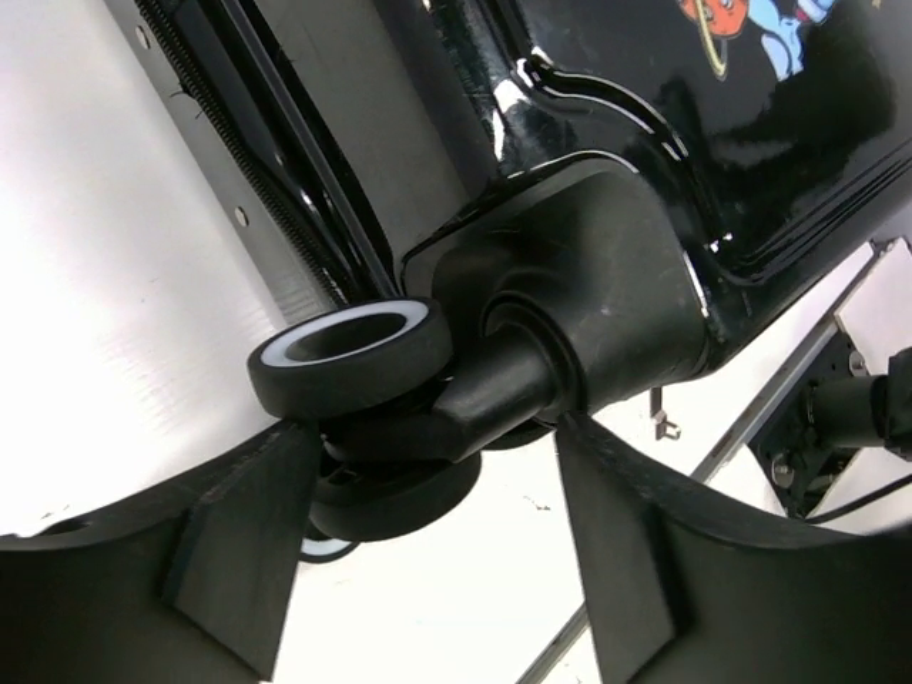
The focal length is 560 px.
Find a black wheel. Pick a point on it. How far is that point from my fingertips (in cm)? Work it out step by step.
Where the fingertips would meet: pixel (434, 409), depth ≈ 14.9 cm
Black wheel: pixel (368, 502), depth ≈ 13.7 cm
Ahead = object depth - fingertip depth = 13.7 - 14.9 = -1.2 cm
Right of the fingertips ≈ -1.6 cm
Down from the fingertips ≈ 2.2 cm
Total distance = √(ahead² + right² + down²) = √((-1.2)² + (-1.6)² + 2.2²) = 3.0 cm
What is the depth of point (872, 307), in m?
0.597
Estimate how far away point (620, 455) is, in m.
0.104
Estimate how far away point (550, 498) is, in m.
0.379
